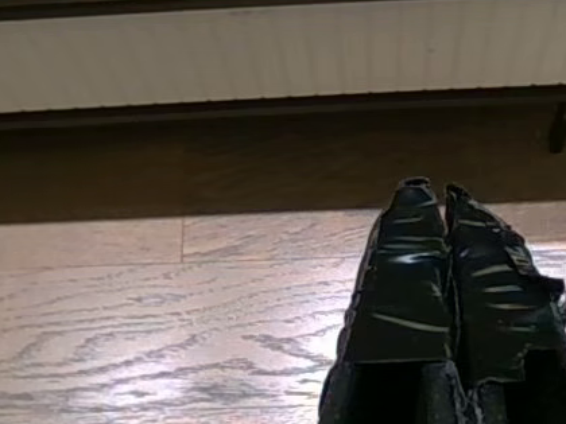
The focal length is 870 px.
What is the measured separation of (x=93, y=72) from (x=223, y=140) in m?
0.18

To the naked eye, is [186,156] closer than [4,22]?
No

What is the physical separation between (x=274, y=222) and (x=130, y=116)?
153mm

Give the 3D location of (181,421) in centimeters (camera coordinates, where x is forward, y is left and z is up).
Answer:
(72.1, 8.3, -17.4)

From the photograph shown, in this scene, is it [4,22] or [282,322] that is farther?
[282,322]

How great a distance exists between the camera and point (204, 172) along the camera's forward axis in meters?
0.81

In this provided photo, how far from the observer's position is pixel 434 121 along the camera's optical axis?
0.80m

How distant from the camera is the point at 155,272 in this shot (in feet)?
2.55

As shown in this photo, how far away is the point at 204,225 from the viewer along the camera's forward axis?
79.0cm

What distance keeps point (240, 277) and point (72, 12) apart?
28.1cm

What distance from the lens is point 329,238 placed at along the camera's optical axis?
0.77m

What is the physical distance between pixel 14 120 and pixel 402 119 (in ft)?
1.12

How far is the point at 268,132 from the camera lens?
0.82 meters

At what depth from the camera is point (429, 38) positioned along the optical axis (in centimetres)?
61.0

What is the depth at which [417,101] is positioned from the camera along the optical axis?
0.74m

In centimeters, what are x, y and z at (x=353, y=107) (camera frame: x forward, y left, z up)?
(74.3, -6.1, 8.8)

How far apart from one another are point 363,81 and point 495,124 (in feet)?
0.59

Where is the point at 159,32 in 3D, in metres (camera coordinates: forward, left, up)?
(0.615, 0.083, 0.122)

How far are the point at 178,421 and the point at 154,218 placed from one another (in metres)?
0.19

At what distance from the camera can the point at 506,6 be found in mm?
576
